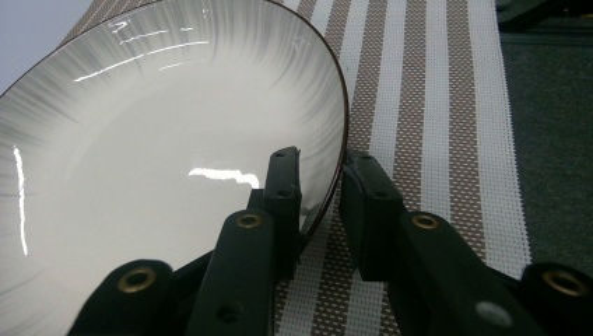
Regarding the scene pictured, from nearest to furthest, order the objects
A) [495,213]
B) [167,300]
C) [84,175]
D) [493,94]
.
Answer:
[167,300]
[495,213]
[493,94]
[84,175]

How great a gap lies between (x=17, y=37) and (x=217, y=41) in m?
0.204

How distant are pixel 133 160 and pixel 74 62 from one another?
0.217 ft

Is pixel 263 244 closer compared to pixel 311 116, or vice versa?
pixel 263 244

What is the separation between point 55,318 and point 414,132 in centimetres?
16.1

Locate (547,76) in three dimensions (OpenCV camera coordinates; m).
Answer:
(0.810, -0.295, 0.972)

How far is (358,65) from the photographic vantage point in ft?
0.532

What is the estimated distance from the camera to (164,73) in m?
0.181

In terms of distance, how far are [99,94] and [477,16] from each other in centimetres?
22.0

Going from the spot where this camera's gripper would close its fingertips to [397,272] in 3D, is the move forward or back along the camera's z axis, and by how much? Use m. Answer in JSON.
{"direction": "back", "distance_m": 0.043}

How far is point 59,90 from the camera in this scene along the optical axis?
0.556ft

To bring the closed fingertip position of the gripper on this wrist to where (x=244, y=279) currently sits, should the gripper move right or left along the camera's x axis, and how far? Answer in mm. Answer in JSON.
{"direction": "left", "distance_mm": 18}

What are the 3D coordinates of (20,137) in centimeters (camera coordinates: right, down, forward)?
(-15.2, -1.6, 16.6)

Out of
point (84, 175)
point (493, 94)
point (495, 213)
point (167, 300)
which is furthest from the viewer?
point (84, 175)

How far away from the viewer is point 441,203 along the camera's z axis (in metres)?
0.119

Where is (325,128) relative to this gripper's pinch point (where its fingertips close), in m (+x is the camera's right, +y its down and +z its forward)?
(0.002, -0.022, 0.004)

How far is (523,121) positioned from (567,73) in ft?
0.852

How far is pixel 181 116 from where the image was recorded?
0.169 meters

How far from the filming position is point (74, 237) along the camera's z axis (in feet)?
0.476

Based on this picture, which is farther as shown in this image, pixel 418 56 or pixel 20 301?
pixel 418 56

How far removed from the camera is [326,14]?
0.188 metres

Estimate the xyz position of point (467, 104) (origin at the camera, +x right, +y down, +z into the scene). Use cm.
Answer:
(7.9, -2.9, 13.9)

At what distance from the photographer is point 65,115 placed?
175mm

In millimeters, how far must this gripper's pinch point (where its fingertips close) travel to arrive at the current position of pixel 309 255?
30

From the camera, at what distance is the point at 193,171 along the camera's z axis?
0.149 meters

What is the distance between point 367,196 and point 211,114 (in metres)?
0.116

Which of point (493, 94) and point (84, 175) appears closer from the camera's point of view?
point (493, 94)
